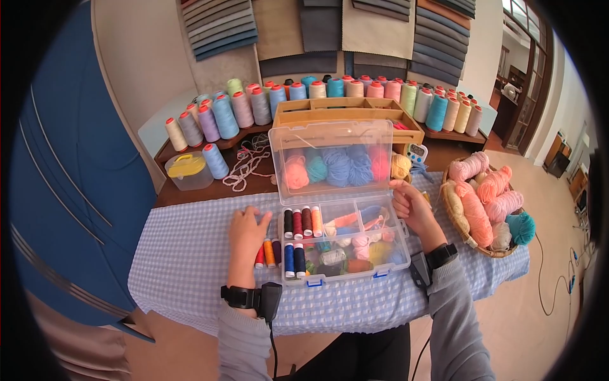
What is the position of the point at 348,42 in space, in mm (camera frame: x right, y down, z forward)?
(117, -425, 401)

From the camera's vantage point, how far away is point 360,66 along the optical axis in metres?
0.488

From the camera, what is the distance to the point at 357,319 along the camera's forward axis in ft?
0.942

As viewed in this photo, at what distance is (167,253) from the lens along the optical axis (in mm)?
389

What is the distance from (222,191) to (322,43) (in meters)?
0.500

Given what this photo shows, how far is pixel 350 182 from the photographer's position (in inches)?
17.84

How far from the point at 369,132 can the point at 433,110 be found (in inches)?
10.82

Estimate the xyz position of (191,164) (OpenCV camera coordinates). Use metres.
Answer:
(-0.318, -0.092, 0.475)

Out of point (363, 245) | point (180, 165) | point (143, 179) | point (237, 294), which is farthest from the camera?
point (143, 179)

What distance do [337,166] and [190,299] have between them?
1.442 feet

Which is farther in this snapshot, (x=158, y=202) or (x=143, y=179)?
(x=143, y=179)

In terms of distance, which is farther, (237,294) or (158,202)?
(158,202)

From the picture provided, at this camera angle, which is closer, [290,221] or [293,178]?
[290,221]

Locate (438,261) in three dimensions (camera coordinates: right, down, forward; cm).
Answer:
(24.5, 12.0, 28.5)

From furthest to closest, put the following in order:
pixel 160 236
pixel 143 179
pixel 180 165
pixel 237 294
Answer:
pixel 143 179 → pixel 180 165 → pixel 160 236 → pixel 237 294

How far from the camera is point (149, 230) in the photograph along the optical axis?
439 mm

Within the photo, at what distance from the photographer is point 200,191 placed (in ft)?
1.675

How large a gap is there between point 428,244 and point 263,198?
1.263 feet

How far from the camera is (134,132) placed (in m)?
0.736

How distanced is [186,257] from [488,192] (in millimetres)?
721

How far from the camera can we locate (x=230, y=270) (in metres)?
0.294

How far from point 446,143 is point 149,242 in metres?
1.041

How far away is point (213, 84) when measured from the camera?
1.666ft
